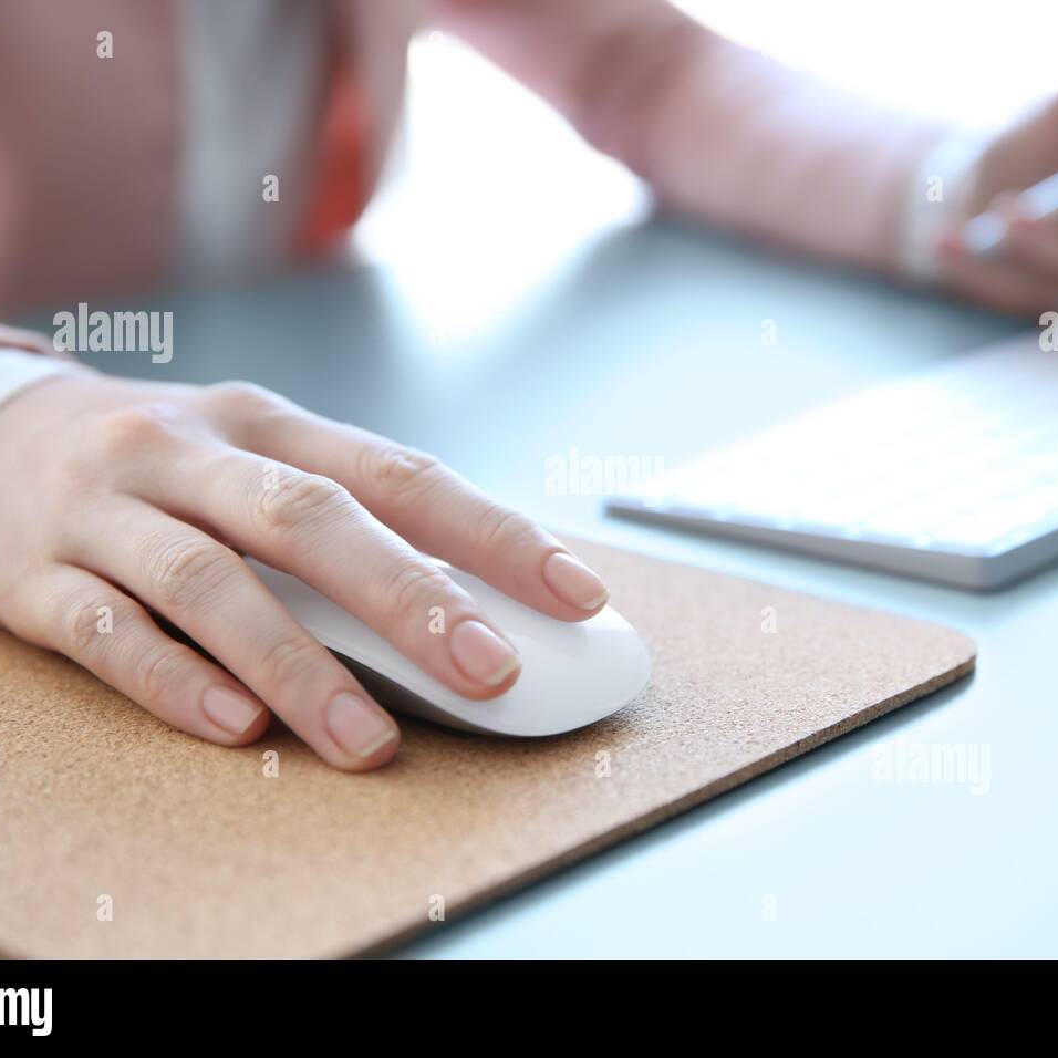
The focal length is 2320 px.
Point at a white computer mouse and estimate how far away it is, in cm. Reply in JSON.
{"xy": [542, 645], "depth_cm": 47.8}
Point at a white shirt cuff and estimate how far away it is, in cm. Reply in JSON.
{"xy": [939, 200], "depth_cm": 81.3}
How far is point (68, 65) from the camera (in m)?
0.783
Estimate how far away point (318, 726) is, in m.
0.466
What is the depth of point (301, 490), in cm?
49.4
